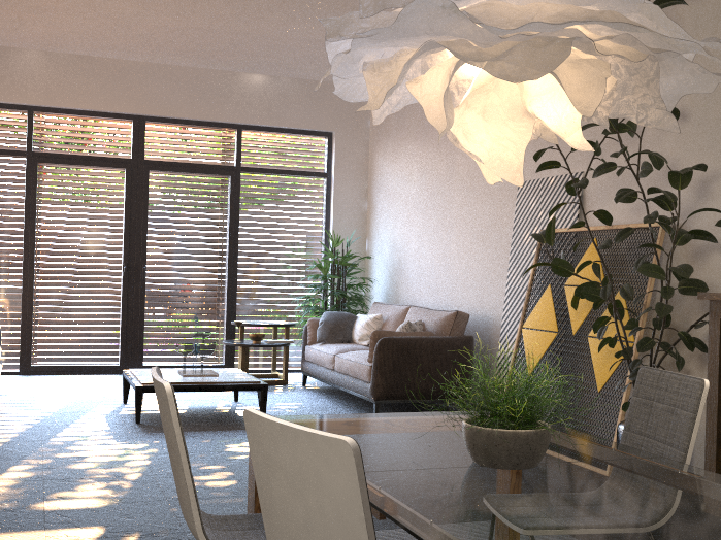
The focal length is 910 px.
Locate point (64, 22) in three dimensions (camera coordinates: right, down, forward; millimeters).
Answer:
(-2700, -2264, 8392)

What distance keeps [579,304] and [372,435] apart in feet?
12.8

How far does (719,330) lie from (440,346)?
327cm

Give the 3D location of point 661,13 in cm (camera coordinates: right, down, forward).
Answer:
(71, -60, 213)

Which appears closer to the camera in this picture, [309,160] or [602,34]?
[602,34]

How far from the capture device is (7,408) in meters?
7.61

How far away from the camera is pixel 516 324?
7.34 meters

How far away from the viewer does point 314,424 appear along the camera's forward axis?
298cm

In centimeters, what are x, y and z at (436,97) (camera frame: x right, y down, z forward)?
(19, -43, 227)

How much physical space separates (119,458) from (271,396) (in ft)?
10.2

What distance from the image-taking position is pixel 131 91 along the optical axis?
33.4 ft

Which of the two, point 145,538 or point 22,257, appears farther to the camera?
point 22,257

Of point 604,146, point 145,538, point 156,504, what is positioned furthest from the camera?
point 604,146

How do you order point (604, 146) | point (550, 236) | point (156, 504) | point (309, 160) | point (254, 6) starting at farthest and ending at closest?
point (309, 160) > point (254, 6) > point (604, 146) > point (550, 236) > point (156, 504)

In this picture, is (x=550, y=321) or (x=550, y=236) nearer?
(x=550, y=236)

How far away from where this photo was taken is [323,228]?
11.1 metres

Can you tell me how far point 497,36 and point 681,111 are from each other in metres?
4.06

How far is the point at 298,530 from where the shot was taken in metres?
1.82

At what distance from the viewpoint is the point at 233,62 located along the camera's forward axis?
9.77 metres

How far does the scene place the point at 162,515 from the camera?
447cm

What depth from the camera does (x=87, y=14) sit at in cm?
812

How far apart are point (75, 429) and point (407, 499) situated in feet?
17.2

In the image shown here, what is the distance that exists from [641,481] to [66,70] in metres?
9.03
